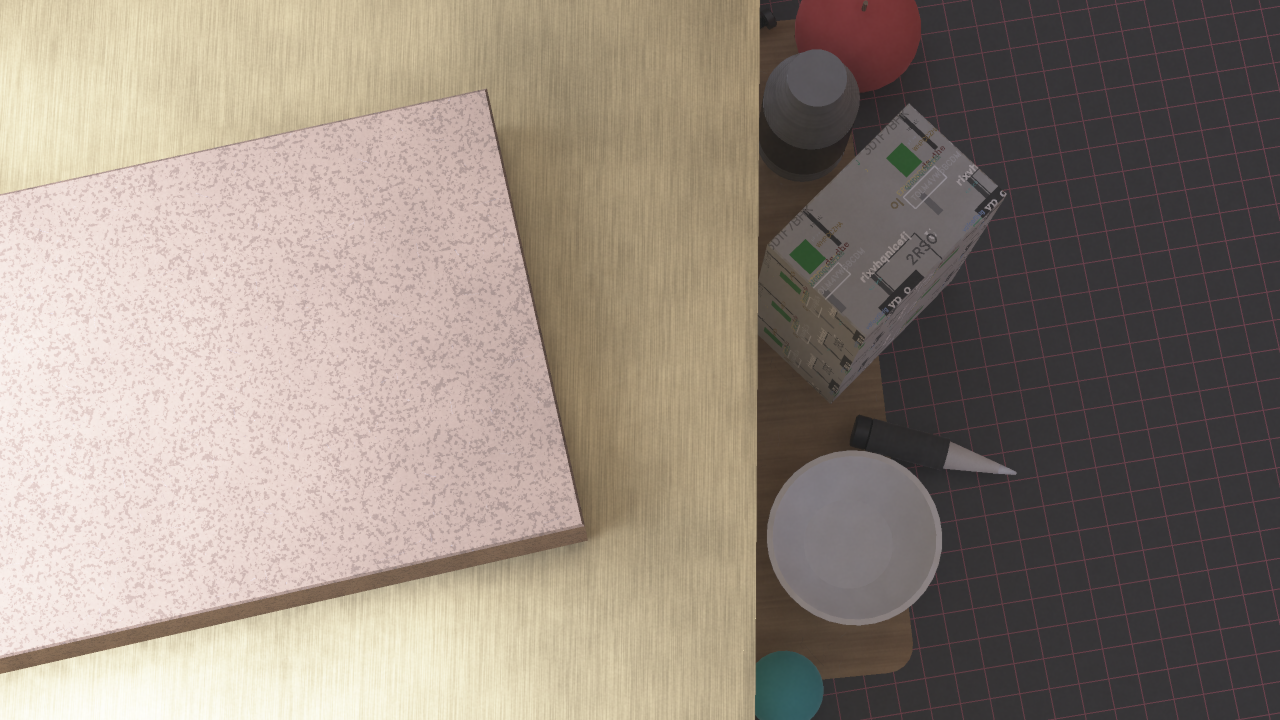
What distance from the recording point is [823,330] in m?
1.039

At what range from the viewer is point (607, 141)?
73.8 centimetres

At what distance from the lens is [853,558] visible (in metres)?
1.143

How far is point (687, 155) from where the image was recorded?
737 mm

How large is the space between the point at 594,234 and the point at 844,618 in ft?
1.409

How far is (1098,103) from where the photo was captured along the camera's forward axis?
3.919ft

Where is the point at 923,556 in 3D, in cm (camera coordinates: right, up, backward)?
(14.7, -10.2, -112.5)

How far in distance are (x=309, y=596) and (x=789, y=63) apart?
0.515 m

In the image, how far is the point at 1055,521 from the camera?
3.776ft

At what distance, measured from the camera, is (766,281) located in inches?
41.46

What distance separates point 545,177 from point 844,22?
442 millimetres

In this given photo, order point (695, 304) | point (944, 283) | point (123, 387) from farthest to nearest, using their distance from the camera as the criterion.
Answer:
point (944, 283) > point (695, 304) > point (123, 387)

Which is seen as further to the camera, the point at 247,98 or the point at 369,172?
the point at 247,98

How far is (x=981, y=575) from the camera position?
3.758 feet

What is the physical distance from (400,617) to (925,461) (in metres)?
0.492

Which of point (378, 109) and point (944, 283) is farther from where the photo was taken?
point (944, 283)

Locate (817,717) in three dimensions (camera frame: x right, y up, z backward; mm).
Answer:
(93, -186, -1131)
